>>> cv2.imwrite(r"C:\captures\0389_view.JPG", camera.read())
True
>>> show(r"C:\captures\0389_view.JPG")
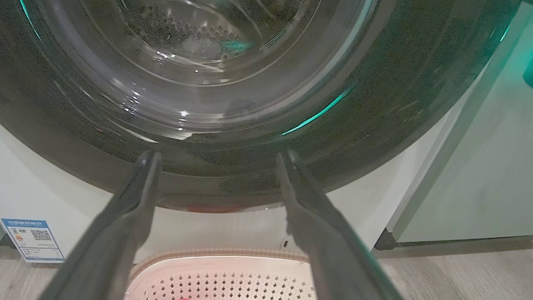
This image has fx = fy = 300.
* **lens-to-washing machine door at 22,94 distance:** 258 mm.
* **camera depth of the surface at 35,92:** 262 mm.
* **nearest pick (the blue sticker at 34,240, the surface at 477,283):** The blue sticker at 34,240.
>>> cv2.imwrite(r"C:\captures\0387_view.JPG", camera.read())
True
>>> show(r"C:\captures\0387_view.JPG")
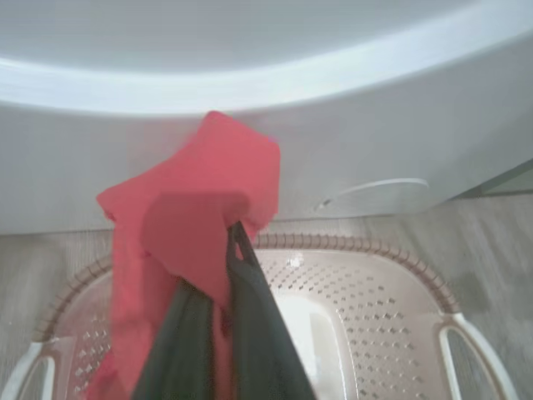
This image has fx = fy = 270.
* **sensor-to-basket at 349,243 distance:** 227 mm.
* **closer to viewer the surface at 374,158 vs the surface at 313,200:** The surface at 374,158.
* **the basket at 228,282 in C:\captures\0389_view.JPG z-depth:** 449 mm.
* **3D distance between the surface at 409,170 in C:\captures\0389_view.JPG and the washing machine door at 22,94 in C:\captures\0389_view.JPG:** 470 mm.
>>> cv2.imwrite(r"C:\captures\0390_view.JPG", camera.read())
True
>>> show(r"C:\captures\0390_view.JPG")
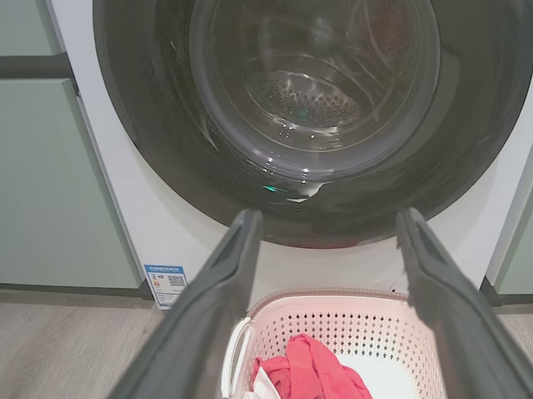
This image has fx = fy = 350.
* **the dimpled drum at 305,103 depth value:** 467 mm.
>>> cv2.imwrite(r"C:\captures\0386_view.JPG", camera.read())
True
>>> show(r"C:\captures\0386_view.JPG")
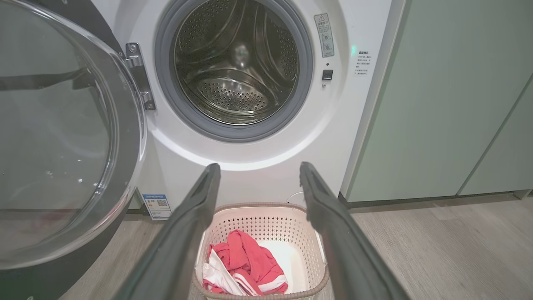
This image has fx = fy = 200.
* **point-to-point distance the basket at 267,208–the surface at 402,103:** 438 mm.
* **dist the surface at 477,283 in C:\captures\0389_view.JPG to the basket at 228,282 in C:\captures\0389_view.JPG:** 486 mm.
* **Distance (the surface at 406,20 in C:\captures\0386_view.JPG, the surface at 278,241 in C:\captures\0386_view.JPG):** 628 mm.
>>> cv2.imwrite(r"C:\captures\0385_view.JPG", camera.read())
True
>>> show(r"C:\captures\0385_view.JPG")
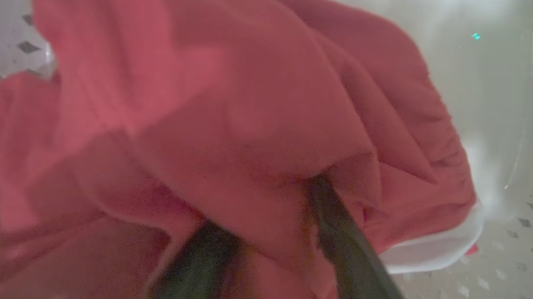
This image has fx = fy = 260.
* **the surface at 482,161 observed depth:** 144 mm.
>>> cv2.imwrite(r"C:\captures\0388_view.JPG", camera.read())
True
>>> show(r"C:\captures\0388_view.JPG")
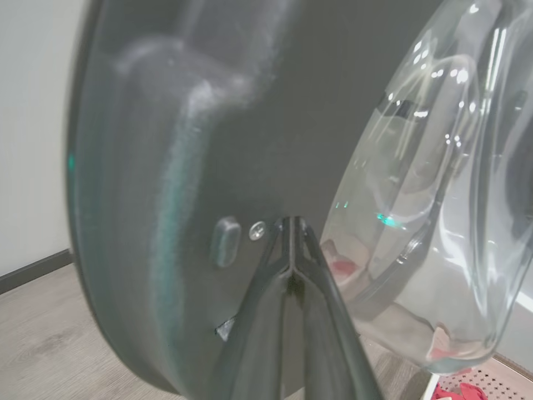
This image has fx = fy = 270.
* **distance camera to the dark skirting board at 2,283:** 757 mm.
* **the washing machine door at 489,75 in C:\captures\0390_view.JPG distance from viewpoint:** 339 mm.
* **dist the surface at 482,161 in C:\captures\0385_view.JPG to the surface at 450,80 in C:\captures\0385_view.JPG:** 53 mm.
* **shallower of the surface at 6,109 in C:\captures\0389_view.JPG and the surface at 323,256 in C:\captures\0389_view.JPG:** The surface at 323,256 in C:\captures\0389_view.JPG.
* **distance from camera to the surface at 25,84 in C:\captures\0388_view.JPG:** 579 mm.
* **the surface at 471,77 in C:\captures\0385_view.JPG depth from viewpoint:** 136 mm.
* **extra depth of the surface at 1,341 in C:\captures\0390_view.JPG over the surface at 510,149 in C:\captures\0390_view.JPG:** 346 mm.
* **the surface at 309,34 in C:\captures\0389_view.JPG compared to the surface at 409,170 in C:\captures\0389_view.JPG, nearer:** The surface at 309,34 in C:\captures\0389_view.JPG.
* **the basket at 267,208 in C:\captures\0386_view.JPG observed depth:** 578 mm.
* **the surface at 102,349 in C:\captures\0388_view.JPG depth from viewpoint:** 627 mm.
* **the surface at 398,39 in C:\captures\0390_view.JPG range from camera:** 381 mm.
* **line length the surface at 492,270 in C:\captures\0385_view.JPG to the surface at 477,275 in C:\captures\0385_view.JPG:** 9 mm.
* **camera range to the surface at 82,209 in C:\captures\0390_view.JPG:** 603 mm.
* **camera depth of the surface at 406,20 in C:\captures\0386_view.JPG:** 393 mm.
